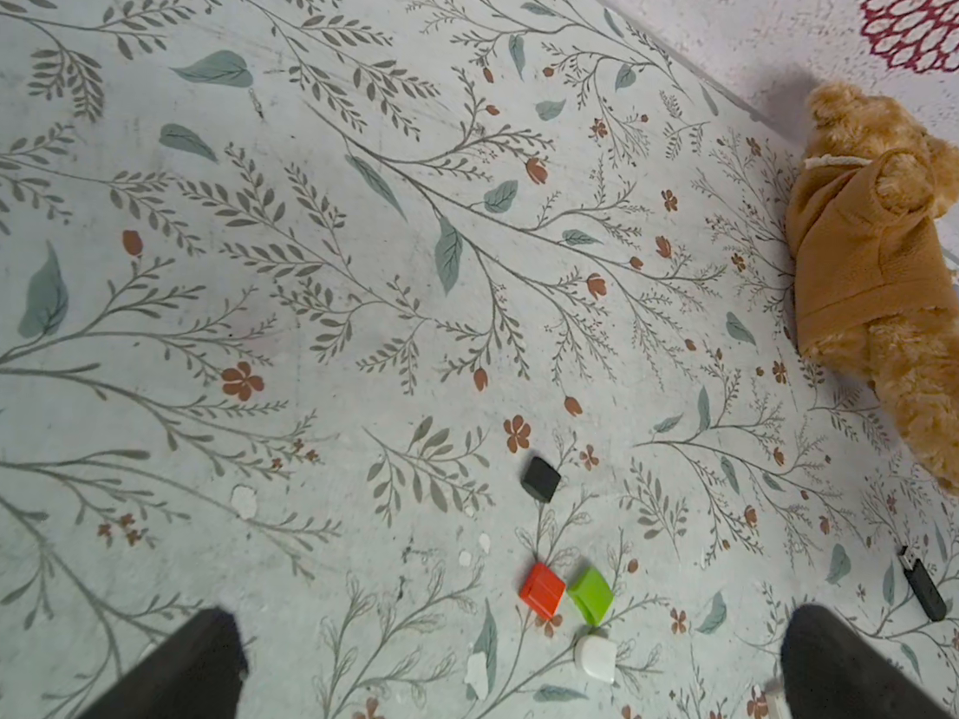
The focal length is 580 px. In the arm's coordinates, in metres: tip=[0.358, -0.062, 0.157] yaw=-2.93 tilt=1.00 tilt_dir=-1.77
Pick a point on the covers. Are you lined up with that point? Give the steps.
Covers: at (540, 478)
Where the gripper would land, going straight down: (306, 605)
Offset right in the picture ≈ 0.103 m
Offset up in the picture ≈ 0.051 m
Picture right, in the arm's axes = (cos(yaw), sin(yaw)) = (cos(-2.93), sin(-2.93)) = (-0.978, -0.210)
Picture up, in the arm's axes = (-sin(yaw), cos(yaw)) = (0.210, -0.978)
Move = offset right × picture right + offset up × picture up = 0.103 × (-0.978, -0.210) + 0.051 × (0.210, -0.978) = (-0.090, -0.072) m
Target = tip + move = (0.358, -0.062) + (-0.090, -0.072) = (0.268, -0.134) m
Length of the move = √((-0.090)² + (-0.072)²) = 0.115 m
Lined up (within 0.02 m)? 0.115 ≥ 0.02, so no
